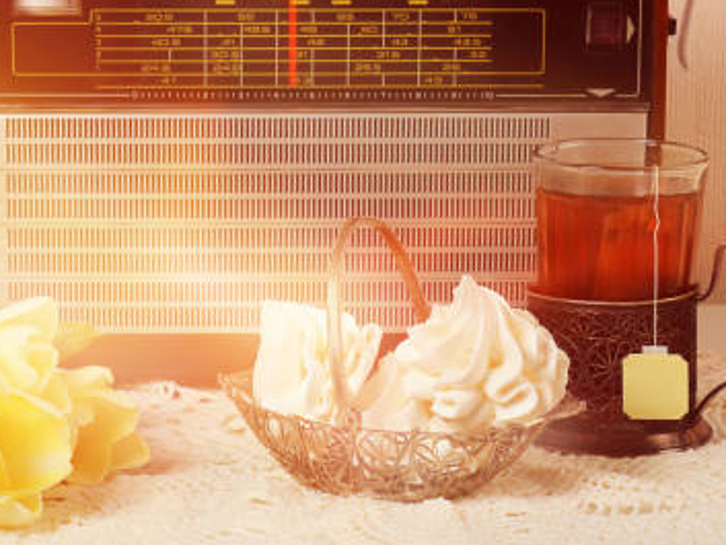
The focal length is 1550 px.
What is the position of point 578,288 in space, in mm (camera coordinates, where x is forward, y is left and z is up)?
(942, -130, -10)

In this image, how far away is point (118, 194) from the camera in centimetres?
103

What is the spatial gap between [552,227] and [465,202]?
0.10 m

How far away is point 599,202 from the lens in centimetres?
93

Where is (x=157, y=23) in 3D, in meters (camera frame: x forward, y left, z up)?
(1.00, 0.13, 0.16)

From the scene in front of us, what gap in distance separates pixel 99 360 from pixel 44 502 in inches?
11.9

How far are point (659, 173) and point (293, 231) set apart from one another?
9.9 inches

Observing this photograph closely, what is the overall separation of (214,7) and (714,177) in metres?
0.57

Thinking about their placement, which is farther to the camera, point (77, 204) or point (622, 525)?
point (77, 204)

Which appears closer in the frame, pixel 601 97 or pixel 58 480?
pixel 58 480

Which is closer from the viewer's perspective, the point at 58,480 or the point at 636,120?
the point at 58,480

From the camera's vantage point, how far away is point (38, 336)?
82 cm

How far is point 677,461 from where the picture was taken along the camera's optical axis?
92 centimetres

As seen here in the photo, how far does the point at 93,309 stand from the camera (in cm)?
104

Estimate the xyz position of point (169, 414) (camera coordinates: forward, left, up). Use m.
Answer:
(1.02, 0.13, -0.09)

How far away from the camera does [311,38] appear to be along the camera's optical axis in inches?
39.8

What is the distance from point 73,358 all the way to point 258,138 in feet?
0.75

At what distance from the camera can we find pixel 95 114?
3.32 feet

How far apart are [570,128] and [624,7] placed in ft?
0.28

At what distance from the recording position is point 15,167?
101cm

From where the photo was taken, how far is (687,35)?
4.48 feet
